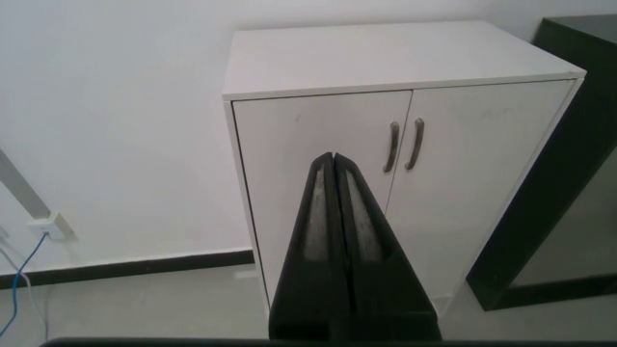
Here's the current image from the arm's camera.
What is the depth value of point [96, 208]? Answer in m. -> 0.874 metres
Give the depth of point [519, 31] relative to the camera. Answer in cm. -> 70.9 centimetres
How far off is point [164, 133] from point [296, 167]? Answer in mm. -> 418 millimetres
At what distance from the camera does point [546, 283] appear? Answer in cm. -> 94.5 centimetres
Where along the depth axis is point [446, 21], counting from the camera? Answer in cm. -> 67.4 centimetres
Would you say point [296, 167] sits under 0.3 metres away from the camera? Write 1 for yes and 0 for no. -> 0
